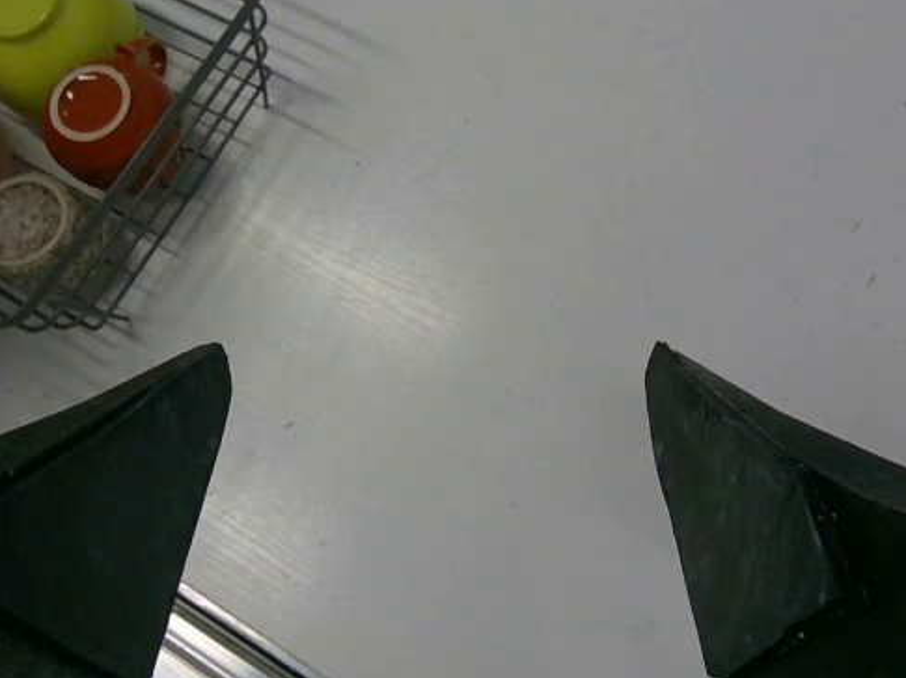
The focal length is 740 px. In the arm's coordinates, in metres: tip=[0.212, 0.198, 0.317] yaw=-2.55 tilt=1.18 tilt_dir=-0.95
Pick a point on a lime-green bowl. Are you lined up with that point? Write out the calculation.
Lime-green bowl: pixel (45, 17)
Going straight down, the gripper lands at: (490, 455)
Gap right in the image ≈ -0.269 m
Gap up in the image ≈ 0.256 m
Image right, in the arm's axes = (cos(yaw), sin(yaw)) = (cos(-2.55), sin(-2.55)) = (-0.830, -0.558)
Image up, in the arm's axes = (-sin(yaw), cos(yaw)) = (0.558, -0.830)
Move = gap right × image right + gap up × image up = -0.269 × (-0.830, -0.558) + 0.256 × (0.558, -0.830) = (0.366, -0.062) m
Goal = tip + move = (0.212, 0.198) + (0.366, -0.062) = (0.578, 0.136) m
Distance to move = √(0.366² + (-0.062)²) = 0.371 m
Lined up (within 0.02 m)? 0.371 ≥ 0.02, so no
